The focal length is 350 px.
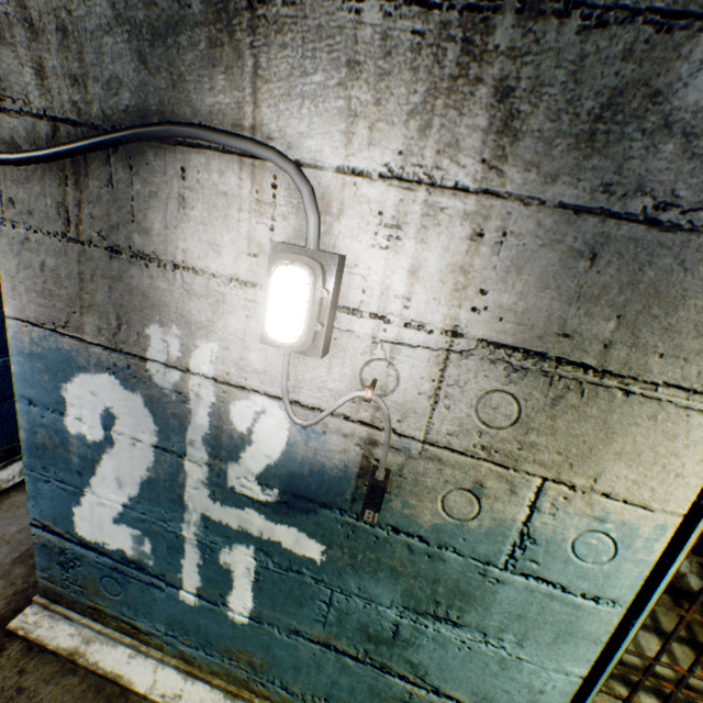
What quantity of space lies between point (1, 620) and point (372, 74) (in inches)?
111

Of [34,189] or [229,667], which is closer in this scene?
[34,189]

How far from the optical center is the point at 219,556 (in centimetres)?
136

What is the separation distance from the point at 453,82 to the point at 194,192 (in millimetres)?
704

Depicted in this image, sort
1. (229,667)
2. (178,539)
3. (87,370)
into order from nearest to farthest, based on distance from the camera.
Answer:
(87,370) → (178,539) → (229,667)

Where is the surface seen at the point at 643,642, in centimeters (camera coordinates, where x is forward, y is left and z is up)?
(230, -191, -190)

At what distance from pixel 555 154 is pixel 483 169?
141 millimetres

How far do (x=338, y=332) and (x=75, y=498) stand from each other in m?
1.38

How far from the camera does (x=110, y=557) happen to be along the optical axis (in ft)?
4.98

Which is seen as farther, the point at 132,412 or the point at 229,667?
the point at 229,667

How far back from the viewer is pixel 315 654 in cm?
138

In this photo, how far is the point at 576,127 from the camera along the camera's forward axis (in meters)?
0.71

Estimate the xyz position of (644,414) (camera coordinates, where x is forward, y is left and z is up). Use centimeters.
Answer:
(87, -72, -16)

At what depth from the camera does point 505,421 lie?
37.5 inches

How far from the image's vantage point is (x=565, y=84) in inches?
27.1

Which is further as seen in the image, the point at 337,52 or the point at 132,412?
the point at 132,412

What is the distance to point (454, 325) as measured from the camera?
0.92 metres

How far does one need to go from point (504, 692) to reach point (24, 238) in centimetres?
223

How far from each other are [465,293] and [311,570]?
1.09m

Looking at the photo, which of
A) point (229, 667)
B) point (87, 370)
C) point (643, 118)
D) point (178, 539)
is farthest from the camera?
point (229, 667)

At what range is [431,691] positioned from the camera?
4.21 ft

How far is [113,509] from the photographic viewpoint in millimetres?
1430

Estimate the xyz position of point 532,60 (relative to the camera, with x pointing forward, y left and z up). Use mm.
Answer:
(682, -351, 564)
